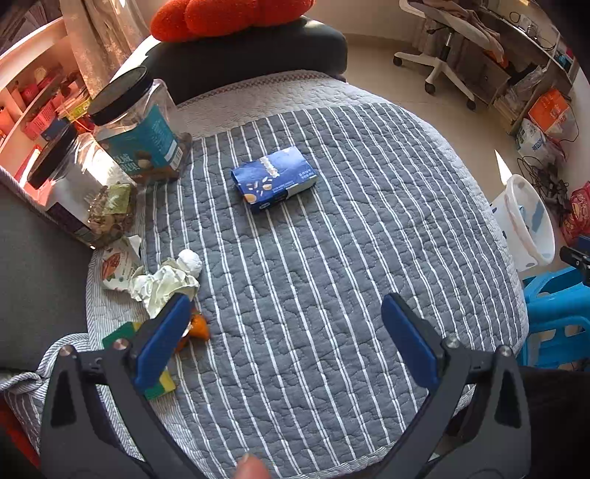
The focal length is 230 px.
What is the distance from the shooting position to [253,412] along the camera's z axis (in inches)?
7.06

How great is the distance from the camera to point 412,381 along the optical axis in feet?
0.60

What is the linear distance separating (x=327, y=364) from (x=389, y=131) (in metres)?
0.35

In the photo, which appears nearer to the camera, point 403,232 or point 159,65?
point 403,232

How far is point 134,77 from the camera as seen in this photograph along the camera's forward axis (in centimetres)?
17.5

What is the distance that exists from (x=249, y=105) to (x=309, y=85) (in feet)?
0.45

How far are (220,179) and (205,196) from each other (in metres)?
0.03

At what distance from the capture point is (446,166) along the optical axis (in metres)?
0.30

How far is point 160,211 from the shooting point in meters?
0.28

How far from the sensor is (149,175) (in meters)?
0.28

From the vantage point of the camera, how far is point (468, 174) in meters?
0.29

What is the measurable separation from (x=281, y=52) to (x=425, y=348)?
51.0 centimetres

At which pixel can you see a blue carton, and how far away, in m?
(275, 179), 0.265 m

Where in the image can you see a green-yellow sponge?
(161, 385)

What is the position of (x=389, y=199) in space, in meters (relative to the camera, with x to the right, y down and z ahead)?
(0.139, -0.043, 0.277)

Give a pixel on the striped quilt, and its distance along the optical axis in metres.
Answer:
(332, 280), 0.239 metres

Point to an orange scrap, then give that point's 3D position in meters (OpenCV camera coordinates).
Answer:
(197, 328), at (-0.088, 0.098, 0.203)

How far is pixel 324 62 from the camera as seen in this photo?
0.40 metres

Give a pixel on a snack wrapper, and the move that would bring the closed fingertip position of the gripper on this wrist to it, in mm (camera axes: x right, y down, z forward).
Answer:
[118,265], offset (-214, 9, 102)

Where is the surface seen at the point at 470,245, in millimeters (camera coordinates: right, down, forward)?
(268, 21, 246)

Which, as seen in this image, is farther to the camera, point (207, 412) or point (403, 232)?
point (403, 232)

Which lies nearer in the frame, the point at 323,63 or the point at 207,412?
the point at 207,412
